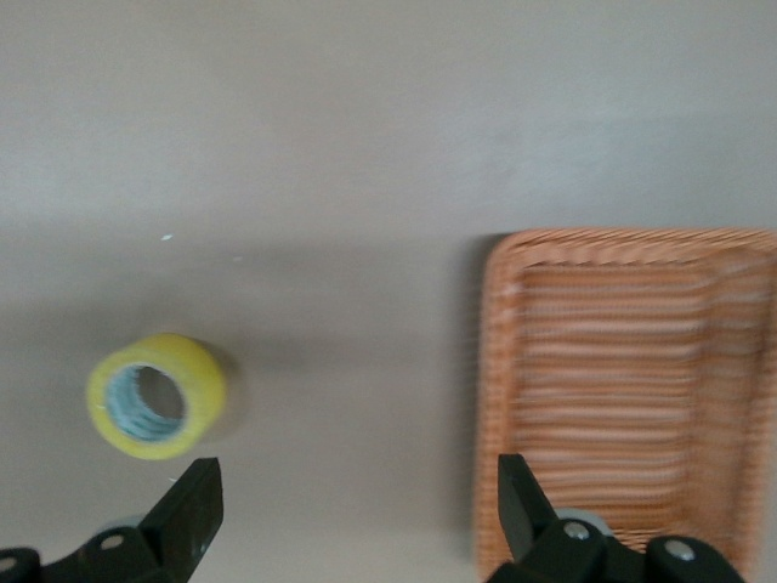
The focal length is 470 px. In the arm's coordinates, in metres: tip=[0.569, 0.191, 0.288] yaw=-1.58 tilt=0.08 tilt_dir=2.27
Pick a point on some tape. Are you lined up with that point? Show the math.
Tape: at (147, 430)
Spot straight below the gripper: (395, 306)
Offset right in the image: about -0.237 m
Offset up in the image: about -0.113 m
Image right, in the arm's axes = (cos(yaw), sin(yaw)) = (cos(-1.58), sin(-1.58)) = (-0.009, -1.000)
Image up, in the arm's axes = (-sin(yaw), cos(yaw)) = (1.000, -0.009)
Move = offset right * image right + offset up * image up = -0.237 * (-0.009, -1.000) + (-0.113) * (1.000, -0.009) = (-0.111, 0.238) m
New position = tip + move = (0.569, 0.191) + (-0.111, 0.238) = (0.458, 0.429) m
Length of the move = sqrt((-0.111)^2 + 0.238^2) = 0.263 m
Lined up (within 0.02 m)? 0.263 >= 0.02, so no
